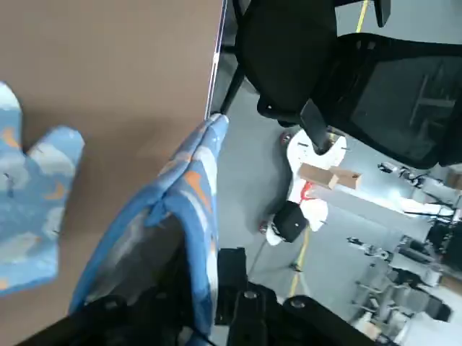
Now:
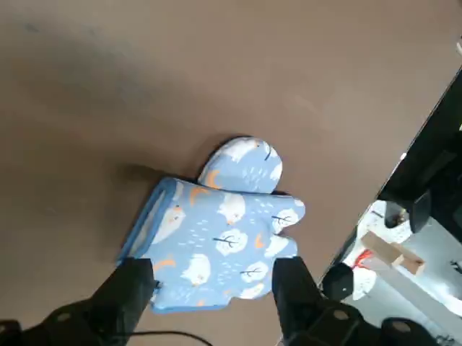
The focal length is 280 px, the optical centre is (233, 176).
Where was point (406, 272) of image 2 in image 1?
[347, 189]
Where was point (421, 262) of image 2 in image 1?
[357, 175]
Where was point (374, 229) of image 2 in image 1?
[306, 160]
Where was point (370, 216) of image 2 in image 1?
[298, 149]
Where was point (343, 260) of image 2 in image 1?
[289, 198]
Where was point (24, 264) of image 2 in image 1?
out of view
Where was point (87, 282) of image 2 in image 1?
out of view
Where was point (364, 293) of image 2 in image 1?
[322, 222]
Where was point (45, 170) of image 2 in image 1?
out of view
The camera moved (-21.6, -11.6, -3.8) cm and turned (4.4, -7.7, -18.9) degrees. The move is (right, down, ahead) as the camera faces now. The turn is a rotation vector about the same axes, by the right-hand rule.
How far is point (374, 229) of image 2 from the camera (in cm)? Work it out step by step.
Same point in image 1: (306, 160)
Lens distortion: small
Corrected for the turn = (306, 160) rotated by (-4.4, 7.7, 18.9) degrees = (345, 213)
Parallax in x = 345 - 374 = -29 px
Pixels from centre = 345 - 233 = 112 px
Depth = (focal length × move right - pixels from centre × move ahead) / parallax = (280 × (-21.6) - 112 × (-3.8)) / (-29) = (-6048 - (-425.6)) / (-29) = -5622.4 / (-29) = 193.9 cm
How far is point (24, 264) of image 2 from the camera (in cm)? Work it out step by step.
Same point in image 1: out of view, so can't triangulate
Depth by eye ≈ 28.0 cm
